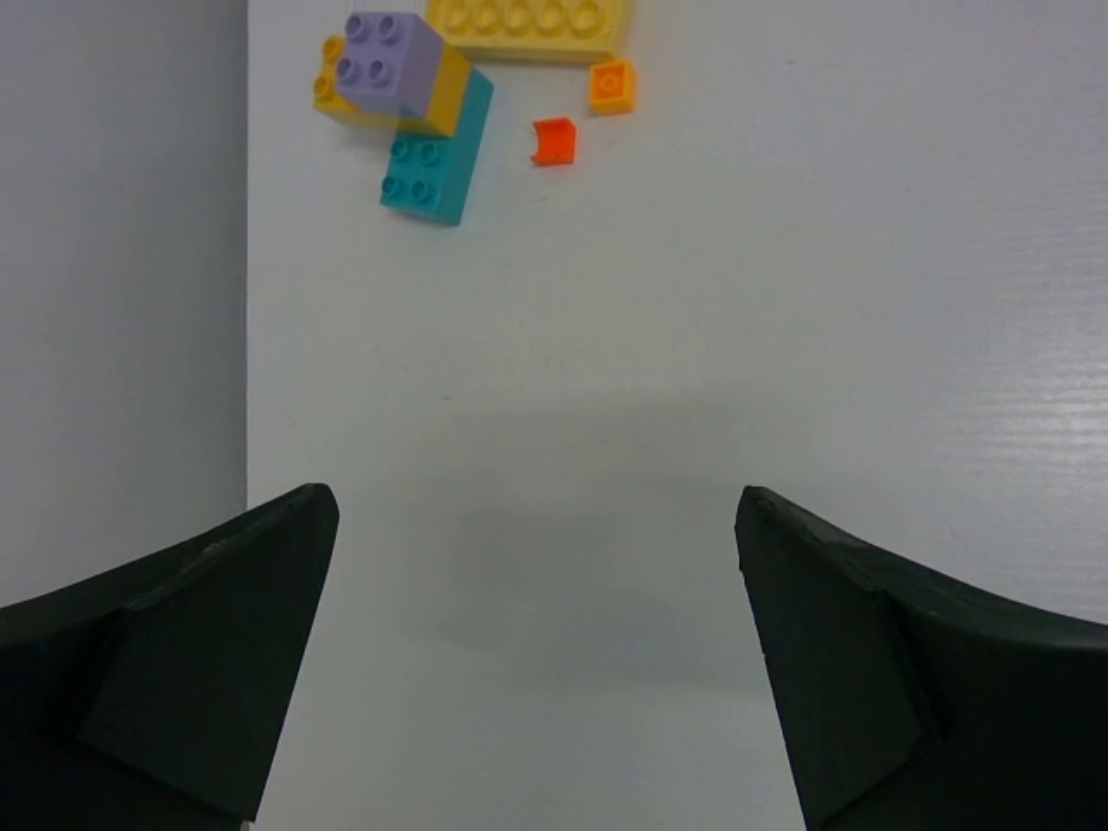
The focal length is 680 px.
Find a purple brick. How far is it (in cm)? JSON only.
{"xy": [390, 59], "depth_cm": 24.8}
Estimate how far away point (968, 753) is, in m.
0.066
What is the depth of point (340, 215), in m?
0.331
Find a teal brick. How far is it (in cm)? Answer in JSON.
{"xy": [425, 186], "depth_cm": 28.3}
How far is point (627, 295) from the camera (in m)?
0.266
